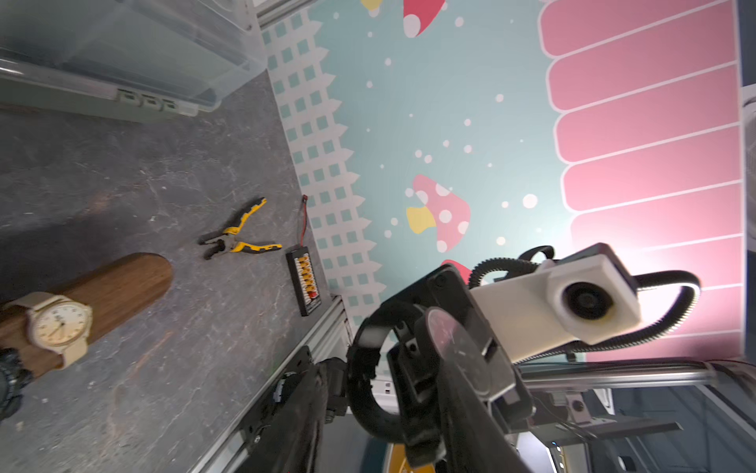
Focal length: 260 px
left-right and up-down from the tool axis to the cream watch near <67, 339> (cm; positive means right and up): -24.0, -7.3
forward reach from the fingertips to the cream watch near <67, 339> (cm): 8.3
